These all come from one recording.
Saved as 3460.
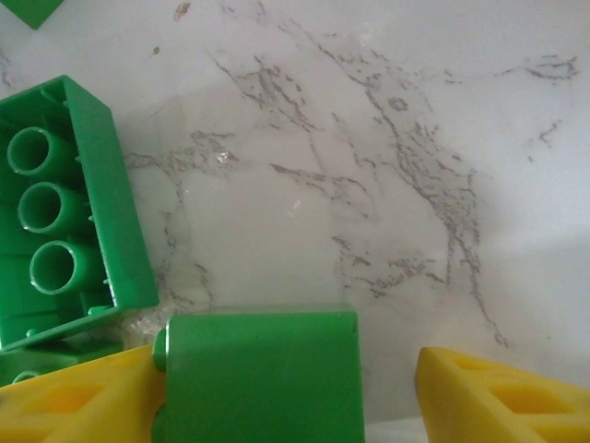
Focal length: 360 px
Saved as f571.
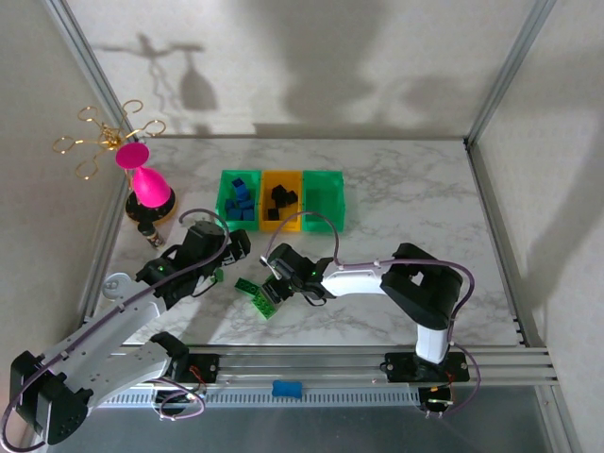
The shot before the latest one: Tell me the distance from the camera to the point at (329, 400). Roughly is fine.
Roughly 7cm
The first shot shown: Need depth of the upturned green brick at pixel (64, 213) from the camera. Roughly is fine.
Roughly 9cm
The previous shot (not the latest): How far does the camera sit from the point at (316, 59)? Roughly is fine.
Roughly 11cm
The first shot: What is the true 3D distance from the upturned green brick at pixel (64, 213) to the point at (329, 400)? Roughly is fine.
Roughly 8cm
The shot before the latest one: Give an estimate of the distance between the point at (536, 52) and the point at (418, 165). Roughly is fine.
Roughly 5cm
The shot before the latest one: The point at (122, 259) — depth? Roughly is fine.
Roughly 9cm
